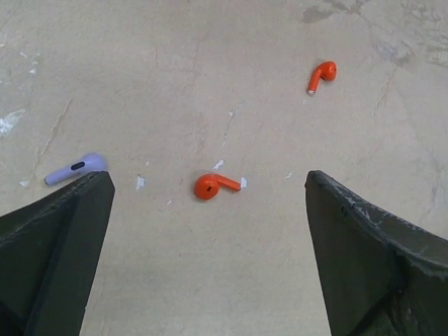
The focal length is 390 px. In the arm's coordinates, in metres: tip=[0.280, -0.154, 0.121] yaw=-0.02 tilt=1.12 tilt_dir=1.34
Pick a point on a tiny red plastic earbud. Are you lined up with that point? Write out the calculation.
Tiny red plastic earbud: pixel (215, 184)
Going straight down, the gripper lands at: (142, 194)
Gap right in the picture ≈ 0.044 m
Gap up in the picture ≈ 0.007 m
Picture right, in the arm's axes = (cos(yaw), sin(yaw)) = (cos(-0.02), sin(-0.02)) = (1.000, -0.020)
Picture up, in the arm's axes = (-sin(yaw), cos(yaw)) = (0.020, 1.000)
Move = gap right × picture right + gap up × picture up = 0.044 × (1.000, -0.020) + 0.007 × (0.020, 1.000) = (0.044, 0.006) m
Goal = tip + move = (0.280, -0.154) + (0.044, 0.006) = (0.324, -0.148) m
Distance to move = √(0.044² + 0.006²) = 0.044 m
Lined up (within 0.02 m)? 0.044 ≥ 0.02, so no
